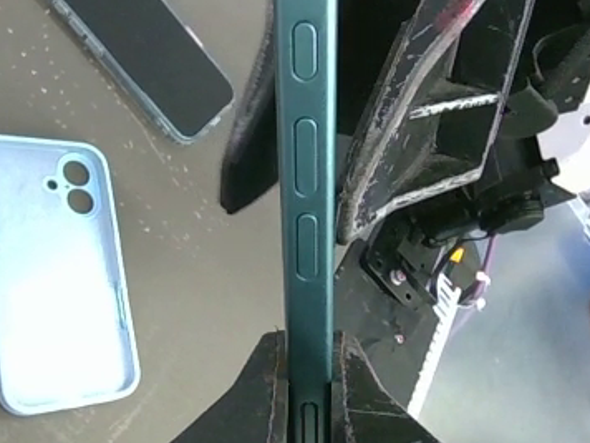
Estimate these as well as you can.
The distance between the lens and the spot at pixel [70, 126] is 40 centimetres.
Of the spot at pixel [262, 77] and the spot at pixel [57, 309], the shallower in depth is the spot at pixel [262, 77].
The spot at pixel [585, 342] sits 75 centimetres from the camera.
In this photo, of the spot at pixel [488, 334] and the spot at pixel [400, 397], the more distant one is the spot at pixel [488, 334].
The distance from the camera to the spot at pixel [536, 327] is 69 centimetres.
